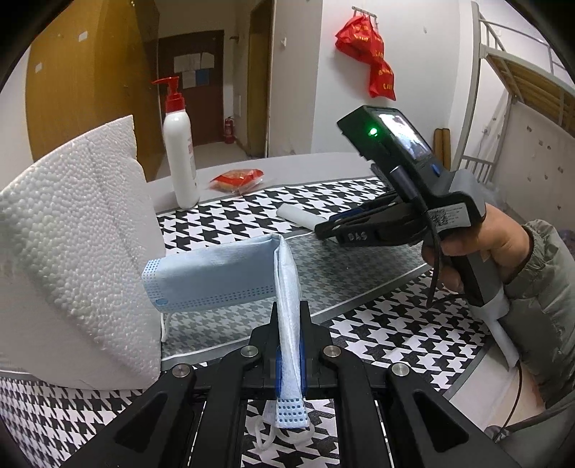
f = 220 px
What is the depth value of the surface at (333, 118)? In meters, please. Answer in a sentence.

The depth is 1.21 meters.

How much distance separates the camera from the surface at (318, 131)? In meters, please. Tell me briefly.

Maybe 1.24 meters.

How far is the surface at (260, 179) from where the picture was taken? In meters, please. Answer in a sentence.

That's 0.35 meters.

